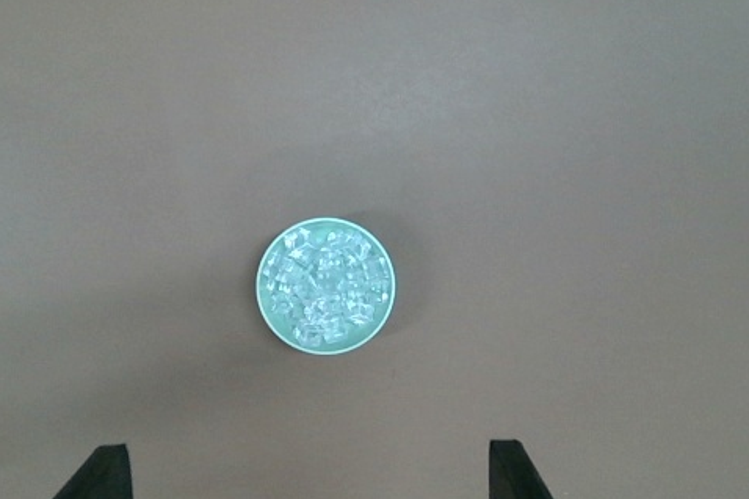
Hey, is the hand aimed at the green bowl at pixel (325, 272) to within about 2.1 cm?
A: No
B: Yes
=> A
